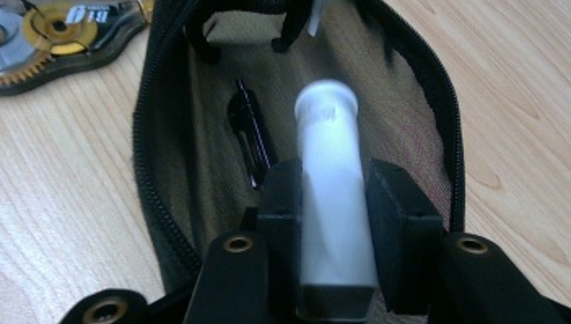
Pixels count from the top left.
Of the white tube near 331,183 and the black pen near 249,129, the one nearer the lens is the white tube.
The pencil case near 199,142 has a depth from the camera of 16.9 centimetres.
The camera is separated from the correction tape dispenser near 28,30 by 16.7 centimetres.
In the comparison between the spot at 78,18 and the spot at 397,285, the closer to the camera is the spot at 397,285.
Straight-line distance, the white tube near 331,183 to the black pen near 249,129: 7.9 centimetres.
Measured point to point, the pencil case near 199,142 and the correction tape dispenser near 28,30 are 9.2 centimetres apart.
